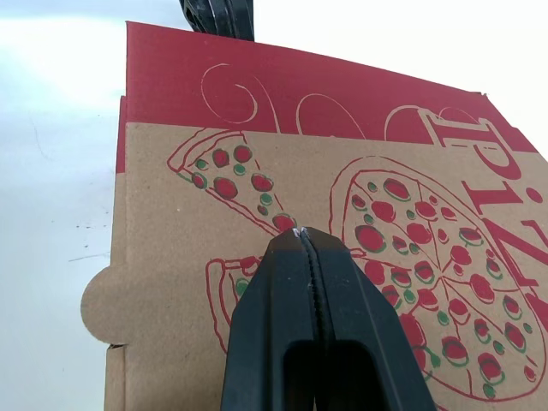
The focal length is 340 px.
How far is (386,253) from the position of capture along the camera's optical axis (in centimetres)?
11.8

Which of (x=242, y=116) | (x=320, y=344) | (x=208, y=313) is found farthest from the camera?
(x=242, y=116)

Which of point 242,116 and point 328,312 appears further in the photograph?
point 242,116

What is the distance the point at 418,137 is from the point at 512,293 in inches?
3.01

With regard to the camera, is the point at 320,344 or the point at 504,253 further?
the point at 504,253

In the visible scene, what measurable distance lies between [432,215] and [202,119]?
9.7 cm

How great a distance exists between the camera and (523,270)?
134 millimetres

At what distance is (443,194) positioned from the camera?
0.467 feet

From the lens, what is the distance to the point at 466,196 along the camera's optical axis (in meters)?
0.147

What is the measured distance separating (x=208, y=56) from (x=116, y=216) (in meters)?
0.078

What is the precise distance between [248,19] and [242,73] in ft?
0.136

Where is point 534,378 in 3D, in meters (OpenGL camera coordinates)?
(0.085, -0.056, -0.109)

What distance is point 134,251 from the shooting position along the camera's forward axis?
90 mm

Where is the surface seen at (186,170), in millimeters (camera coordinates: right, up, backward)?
(-29, 12, -108)

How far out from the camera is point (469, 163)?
161 mm

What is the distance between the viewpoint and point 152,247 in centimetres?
9.2

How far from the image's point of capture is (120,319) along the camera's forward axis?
0.081m

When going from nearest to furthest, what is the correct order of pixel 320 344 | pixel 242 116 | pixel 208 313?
pixel 320 344 → pixel 208 313 → pixel 242 116

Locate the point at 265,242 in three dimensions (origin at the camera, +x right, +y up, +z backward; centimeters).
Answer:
(-0.3, -1.1, -10.5)

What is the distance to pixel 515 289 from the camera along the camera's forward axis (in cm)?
12.7

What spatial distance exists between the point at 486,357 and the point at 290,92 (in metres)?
0.121

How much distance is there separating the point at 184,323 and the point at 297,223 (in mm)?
48

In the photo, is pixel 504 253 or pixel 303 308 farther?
pixel 504 253
